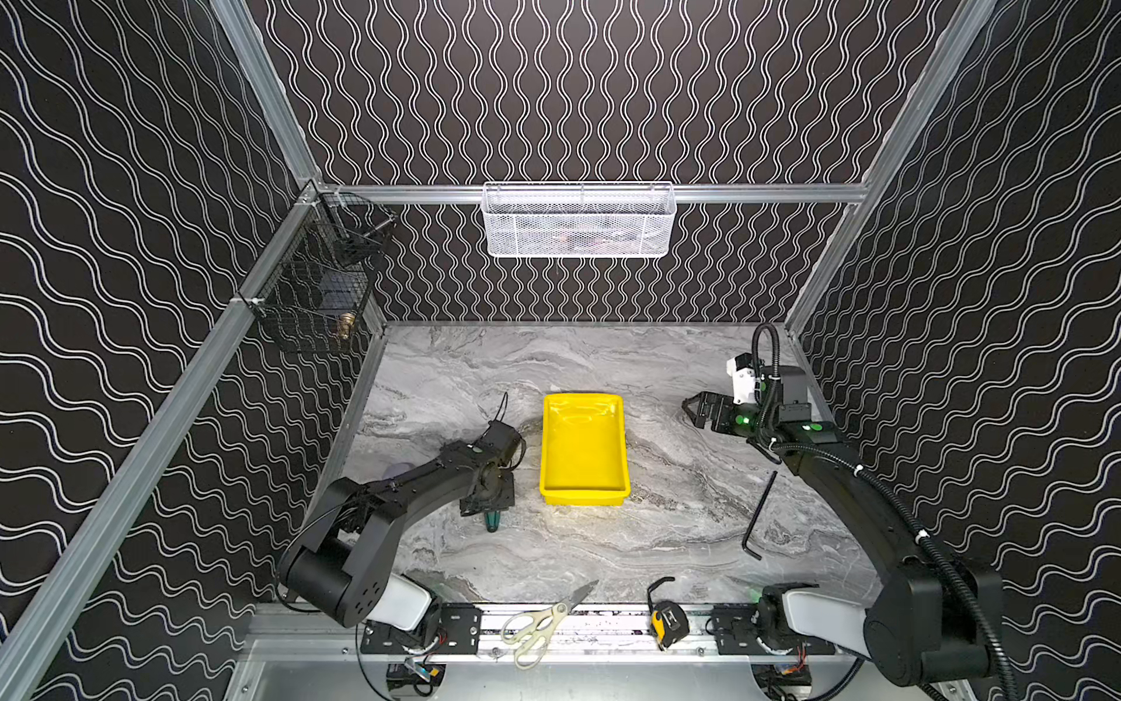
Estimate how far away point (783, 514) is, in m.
0.892
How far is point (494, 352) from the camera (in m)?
1.167
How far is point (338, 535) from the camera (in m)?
0.501
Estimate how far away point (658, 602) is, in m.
0.778
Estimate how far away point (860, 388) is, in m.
0.984
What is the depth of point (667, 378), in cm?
111.5
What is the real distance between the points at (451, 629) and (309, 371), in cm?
60.2
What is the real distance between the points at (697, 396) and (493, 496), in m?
0.405
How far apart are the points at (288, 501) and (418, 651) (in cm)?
40.4
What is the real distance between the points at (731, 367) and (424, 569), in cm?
68.6
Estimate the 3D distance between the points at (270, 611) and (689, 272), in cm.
116.6
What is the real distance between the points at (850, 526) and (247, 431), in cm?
92.2
